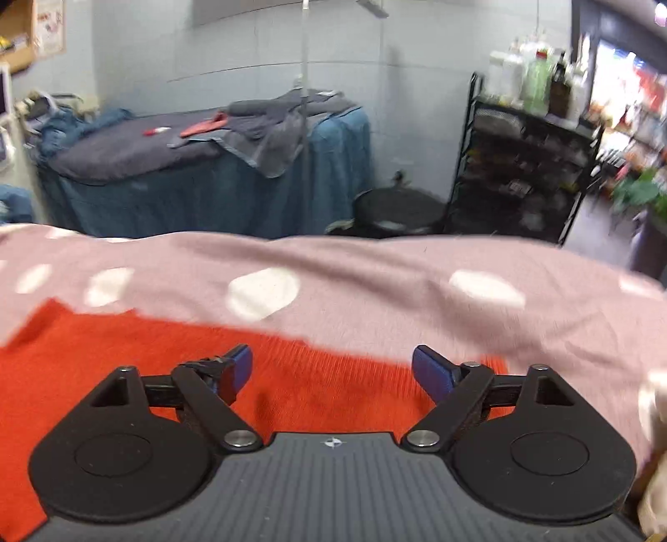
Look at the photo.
1. At what distance from the camera does the pink sheet at (375,274) appear?
(A) 43 cm
(B) 25 cm
(B)
2. How far is the point at (252,125) from where the picture was taken?
(A) 101 cm
(B) 66 cm
(C) 155 cm
(D) 43 cm
(B)
3. How far off is the dark round stool at (396,208) from whoever took this picture?
(A) 63 cm
(B) 139 cm
(C) 93 cm
(C)
4. I'd like to know which is nearer the camera: the red garment at (90,345) or the point at (193,251).
(A) the point at (193,251)
(B) the red garment at (90,345)
(B)
